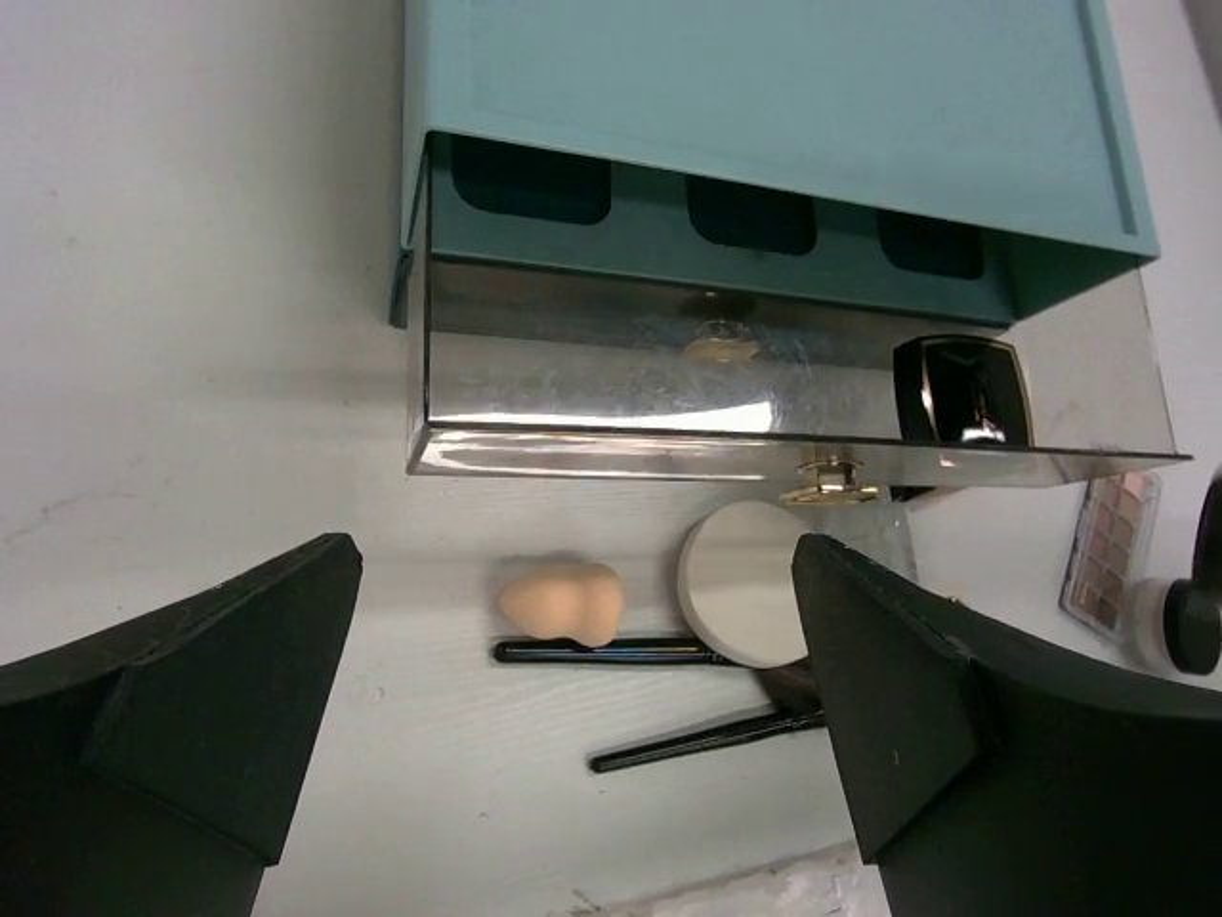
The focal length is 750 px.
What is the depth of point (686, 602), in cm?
38.0
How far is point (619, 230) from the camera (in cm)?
33.2
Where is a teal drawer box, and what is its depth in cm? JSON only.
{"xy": [764, 98], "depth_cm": 28.0}
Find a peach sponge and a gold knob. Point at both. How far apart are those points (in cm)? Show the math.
Peach sponge: pixel (558, 598), depth ≈ 34.2 cm
Gold knob: pixel (825, 480), depth ≈ 29.3 cm
Offset across the image ≈ 12.2 cm
Depth offset = 34.2 - 29.3 = 4.9 cm
Straight-line distance = sqrt(offset across the image^2 + depth offset^2) = sqrt(12.2^2 + 4.9^2) = 13.1 cm
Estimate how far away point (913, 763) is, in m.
0.095
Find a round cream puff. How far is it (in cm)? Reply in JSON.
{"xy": [749, 608], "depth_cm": 38.7}
